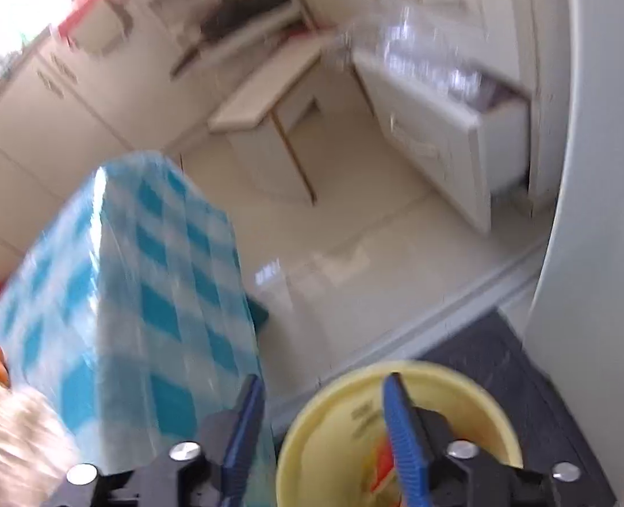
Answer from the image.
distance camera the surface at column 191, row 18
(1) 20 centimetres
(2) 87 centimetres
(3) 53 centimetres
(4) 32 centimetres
2
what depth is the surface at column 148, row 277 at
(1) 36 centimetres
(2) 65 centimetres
1
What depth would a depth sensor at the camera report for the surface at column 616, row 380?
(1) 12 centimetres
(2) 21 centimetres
2
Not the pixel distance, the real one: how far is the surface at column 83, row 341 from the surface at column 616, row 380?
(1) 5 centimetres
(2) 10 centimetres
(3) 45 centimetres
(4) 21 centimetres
3
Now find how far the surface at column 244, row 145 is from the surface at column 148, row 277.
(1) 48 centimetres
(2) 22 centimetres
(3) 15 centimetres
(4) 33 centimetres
1
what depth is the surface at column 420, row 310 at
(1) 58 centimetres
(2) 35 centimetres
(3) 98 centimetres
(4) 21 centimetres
1
